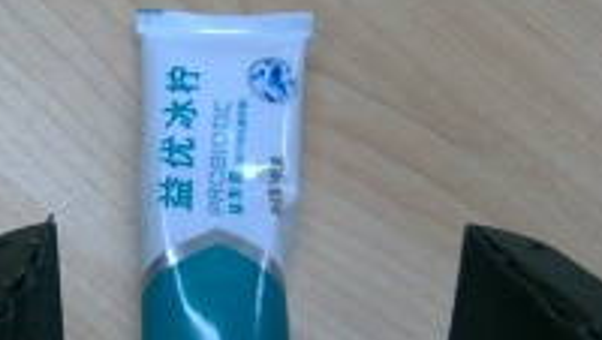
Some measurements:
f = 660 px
Between the spot at pixel (486, 185) and the spot at pixel (85, 284), the object deeper in the scene is the spot at pixel (486, 185).
Measured from the camera, the farther of the spot at pixel (353, 254) and the spot at pixel (179, 254) is the spot at pixel (353, 254).
From the lens, the spot at pixel (395, 76) is about 19.1cm away.
Measured from the camera, the spot at pixel (37, 163) is 15.8cm away.
The spot at pixel (465, 203) appears at a camera distance of 18.3cm.
